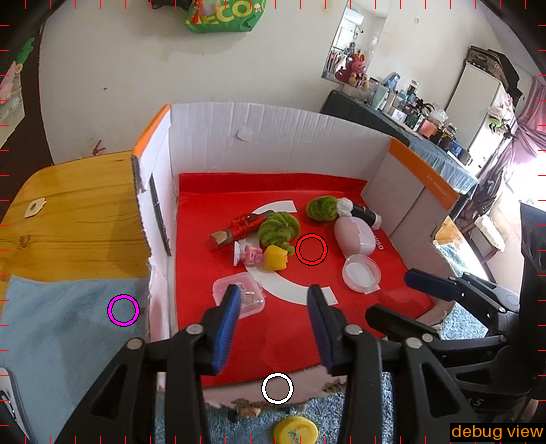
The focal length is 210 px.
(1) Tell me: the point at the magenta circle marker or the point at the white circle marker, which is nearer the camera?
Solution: the point at the white circle marker
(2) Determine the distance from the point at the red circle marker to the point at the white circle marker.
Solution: 129 millimeters
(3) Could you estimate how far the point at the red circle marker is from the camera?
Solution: 196 millimeters
